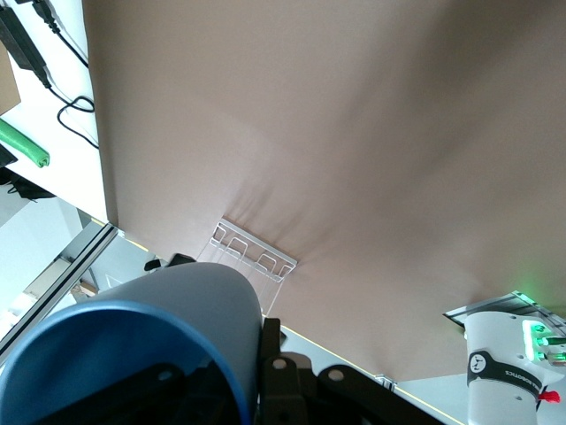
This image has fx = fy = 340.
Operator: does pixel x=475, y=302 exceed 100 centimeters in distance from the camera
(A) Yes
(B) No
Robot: B
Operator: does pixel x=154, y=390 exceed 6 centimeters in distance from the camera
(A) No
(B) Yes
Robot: B
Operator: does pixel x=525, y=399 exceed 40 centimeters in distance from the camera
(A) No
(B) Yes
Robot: B
